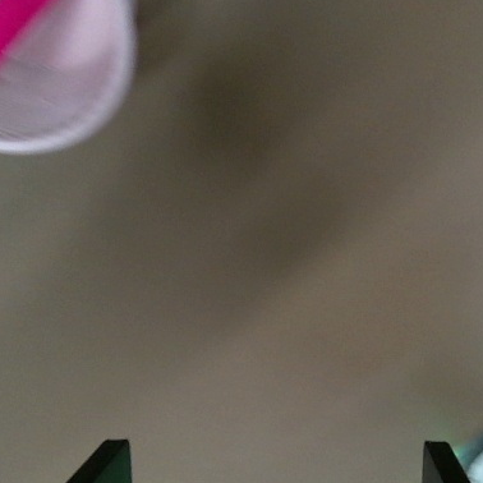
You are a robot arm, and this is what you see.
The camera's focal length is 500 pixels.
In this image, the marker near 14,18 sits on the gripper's left.
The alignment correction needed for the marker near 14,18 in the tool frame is 102mm left and 153mm up.
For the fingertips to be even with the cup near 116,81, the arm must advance 26mm.
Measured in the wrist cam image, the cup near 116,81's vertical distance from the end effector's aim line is 127mm up.
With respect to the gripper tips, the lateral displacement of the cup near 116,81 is 60mm left.
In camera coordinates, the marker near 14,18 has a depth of 186mm.
